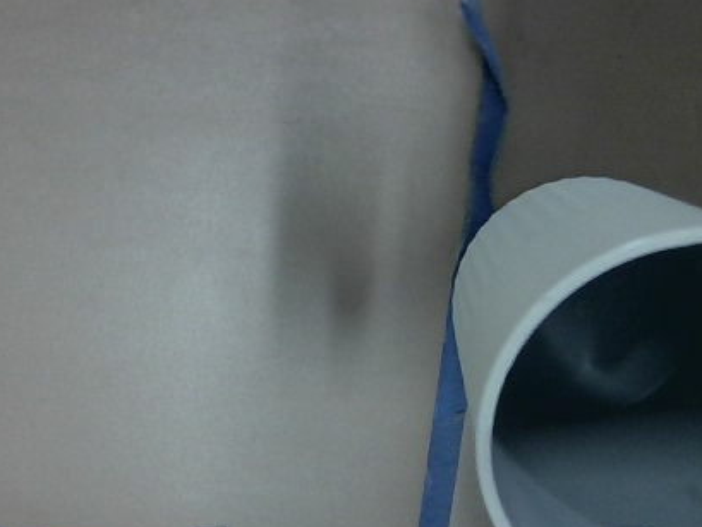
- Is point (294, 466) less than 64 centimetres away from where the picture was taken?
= yes
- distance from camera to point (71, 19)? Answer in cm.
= 22.5
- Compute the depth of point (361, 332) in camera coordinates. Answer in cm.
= 24.6
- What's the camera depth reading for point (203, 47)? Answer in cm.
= 22.6
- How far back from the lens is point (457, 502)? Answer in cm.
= 25.8
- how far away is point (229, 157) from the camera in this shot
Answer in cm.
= 23.4
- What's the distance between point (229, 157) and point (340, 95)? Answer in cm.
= 3.7
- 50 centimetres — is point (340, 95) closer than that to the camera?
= yes
